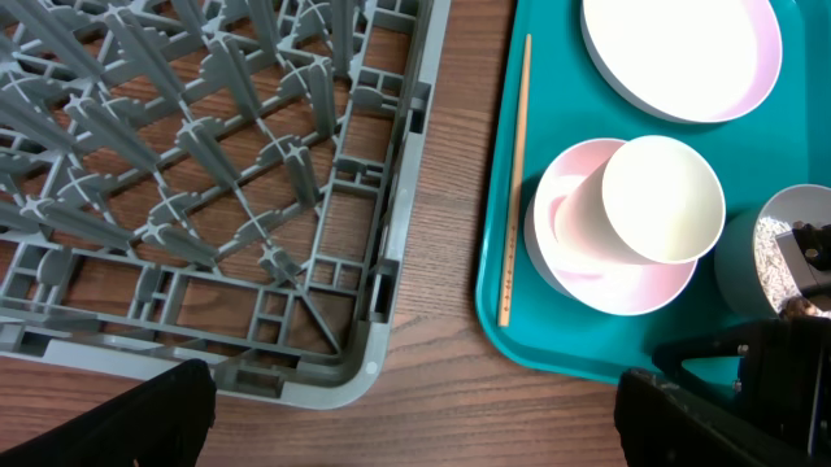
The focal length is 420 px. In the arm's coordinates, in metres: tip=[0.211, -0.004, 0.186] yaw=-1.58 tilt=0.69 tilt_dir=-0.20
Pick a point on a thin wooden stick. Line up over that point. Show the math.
Thin wooden stick: pixel (512, 232)
Spot straight below the gripper: (379, 357)
Error right in the image ≈ 0.102 m
Error up in the image ≈ 0.082 m
Image right, in the arm's axes = (cos(yaw), sin(yaw)) = (cos(-1.58), sin(-1.58)) = (-0.009, -1.000)
Image up, in the arm's axes = (-sin(yaw), cos(yaw)) = (1.000, -0.009)
Move = error right * image right + error up * image up = 0.102 * (-0.009, -1.000) + 0.082 * (1.000, -0.009) = (0.081, -0.103) m
Target = tip + move = (0.211, -0.004) + (0.081, -0.103) = (0.292, -0.107) m
Distance to move = sqrt(0.081^2 + (-0.103)^2) = 0.131 m
Lined up to begin with (within 0.02 m)? 0.131 >= 0.02, so no
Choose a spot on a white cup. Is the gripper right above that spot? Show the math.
White cup: pixel (642, 214)
Spot straight below the gripper: (379, 357)
Error right in the image ≈ 0.144 m
Error up in the image ≈ 0.076 m
Image right, in the arm's axes = (cos(yaw), sin(yaw)) = (cos(-1.58), sin(-1.58)) = (-0.009, -1.000)
Image up, in the arm's axes = (-sin(yaw), cos(yaw)) = (1.000, -0.009)
Move = error right * image right + error up * image up = 0.144 * (-0.009, -1.000) + 0.076 * (1.000, -0.009) = (0.075, -0.145) m
Target = tip + move = (0.211, -0.004) + (0.075, -0.145) = (0.286, -0.149) m
Distance to move = sqrt(0.075^2 + (-0.145)^2) = 0.163 m
Lined up (within 0.02 m)? 0.163 >= 0.02, so no
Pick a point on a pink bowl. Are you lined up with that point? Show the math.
Pink bowl: pixel (625, 289)
Spot straight below the gripper: (379, 357)
Error right in the image ≈ 0.169 m
Error up in the image ≈ 0.040 m
Image right, in the arm's axes = (cos(yaw), sin(yaw)) = (cos(-1.58), sin(-1.58)) = (-0.009, -1.000)
Image up, in the arm's axes = (-sin(yaw), cos(yaw)) = (1.000, -0.009)
Move = error right * image right + error up * image up = 0.169 * (-0.009, -1.000) + 0.040 * (1.000, -0.009) = (0.038, -0.169) m
Target = tip + move = (0.211, -0.004) + (0.038, -0.169) = (0.249, -0.173) m
Distance to move = sqrt(0.038^2 + (-0.169)^2) = 0.173 m
Lined up (within 0.02 m)? 0.173 >= 0.02, so no
